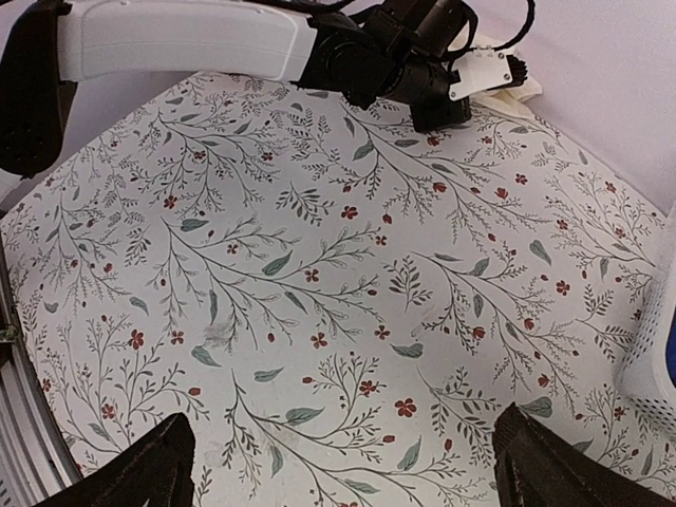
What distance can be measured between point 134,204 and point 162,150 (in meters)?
0.090

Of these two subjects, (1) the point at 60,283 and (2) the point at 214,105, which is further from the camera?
(2) the point at 214,105

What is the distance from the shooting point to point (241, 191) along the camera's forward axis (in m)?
0.387

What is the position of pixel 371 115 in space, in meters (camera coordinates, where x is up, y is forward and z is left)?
(0.176, 0.444, -0.041)

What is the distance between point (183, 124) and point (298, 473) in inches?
17.80

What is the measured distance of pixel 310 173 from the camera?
39.6 centimetres

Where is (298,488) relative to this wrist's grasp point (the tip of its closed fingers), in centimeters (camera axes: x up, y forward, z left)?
(-13.5, 14.7, 3.4)

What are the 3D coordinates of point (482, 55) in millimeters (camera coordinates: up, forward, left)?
(213, 332, -155)

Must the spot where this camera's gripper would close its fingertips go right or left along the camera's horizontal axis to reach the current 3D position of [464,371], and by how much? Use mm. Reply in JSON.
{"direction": "right", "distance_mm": 105}

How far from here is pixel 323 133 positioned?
1.408 feet

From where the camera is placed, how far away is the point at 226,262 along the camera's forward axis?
0.343 metres

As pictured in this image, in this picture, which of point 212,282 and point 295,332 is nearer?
point 295,332

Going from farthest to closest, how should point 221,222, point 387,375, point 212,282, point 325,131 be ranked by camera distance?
point 325,131 > point 221,222 > point 212,282 > point 387,375

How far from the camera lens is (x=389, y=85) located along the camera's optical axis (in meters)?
0.302

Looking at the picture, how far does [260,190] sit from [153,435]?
1.095 feet

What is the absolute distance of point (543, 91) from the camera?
434mm

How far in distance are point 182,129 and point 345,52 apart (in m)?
0.300

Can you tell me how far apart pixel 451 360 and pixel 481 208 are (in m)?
0.170

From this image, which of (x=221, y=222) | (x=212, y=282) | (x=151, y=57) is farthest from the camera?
(x=221, y=222)

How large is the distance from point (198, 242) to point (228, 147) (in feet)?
0.455

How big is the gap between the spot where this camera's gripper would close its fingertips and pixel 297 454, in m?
0.199

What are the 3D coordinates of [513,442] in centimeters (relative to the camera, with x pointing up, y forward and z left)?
(-5.2, 8.1, -4.8)

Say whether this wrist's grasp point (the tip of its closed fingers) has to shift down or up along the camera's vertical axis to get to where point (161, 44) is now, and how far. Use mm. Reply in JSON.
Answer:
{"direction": "up", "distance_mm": 191}

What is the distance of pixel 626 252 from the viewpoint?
1.096 ft

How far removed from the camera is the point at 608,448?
9.23 inches

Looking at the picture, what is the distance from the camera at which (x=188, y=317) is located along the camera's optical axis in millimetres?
315

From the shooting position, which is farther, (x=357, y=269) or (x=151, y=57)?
(x=357, y=269)
